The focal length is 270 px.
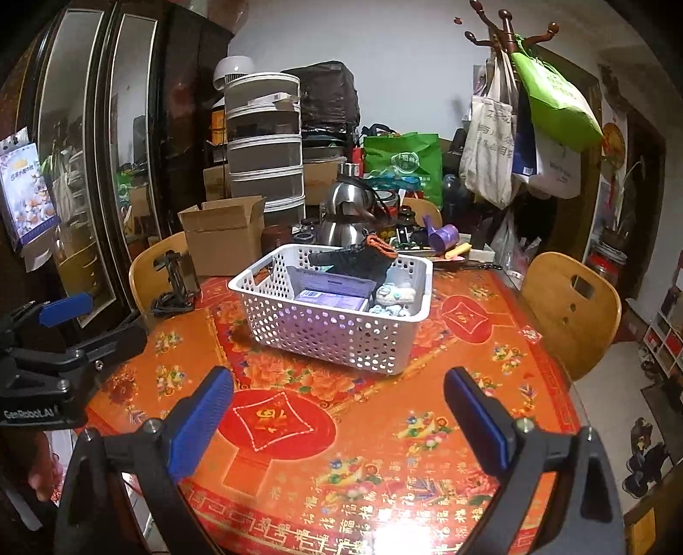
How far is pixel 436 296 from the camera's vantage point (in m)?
0.594

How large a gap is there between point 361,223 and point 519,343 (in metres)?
0.448

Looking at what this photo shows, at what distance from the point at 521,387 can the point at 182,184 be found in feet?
4.756

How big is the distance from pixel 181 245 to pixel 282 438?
74.3cm

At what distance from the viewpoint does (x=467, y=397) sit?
8.7cm

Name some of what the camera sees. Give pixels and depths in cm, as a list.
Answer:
- steel kettle [348,211]: 61.5 cm
- purple scoop [443,236]: 74.0 cm
- white perforated basket [324,330]: 36.0 cm
- cardboard box [223,234]: 64.0 cm

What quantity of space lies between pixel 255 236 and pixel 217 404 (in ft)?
2.065

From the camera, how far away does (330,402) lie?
0.345 meters

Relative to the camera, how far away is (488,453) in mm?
63

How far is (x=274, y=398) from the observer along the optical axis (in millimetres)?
348

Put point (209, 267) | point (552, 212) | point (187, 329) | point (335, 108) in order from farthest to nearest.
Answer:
point (335, 108) > point (552, 212) > point (209, 267) > point (187, 329)

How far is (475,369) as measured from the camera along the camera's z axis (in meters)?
0.384

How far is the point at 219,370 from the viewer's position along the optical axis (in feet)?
0.331

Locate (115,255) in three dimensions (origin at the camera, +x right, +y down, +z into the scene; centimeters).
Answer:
(-85.1, -10.0, 72.8)

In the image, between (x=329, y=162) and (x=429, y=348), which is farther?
(x=329, y=162)

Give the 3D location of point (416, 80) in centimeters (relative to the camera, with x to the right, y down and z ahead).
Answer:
(44.6, -118.9, 121.5)

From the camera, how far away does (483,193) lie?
2.769 feet

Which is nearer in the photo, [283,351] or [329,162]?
[283,351]
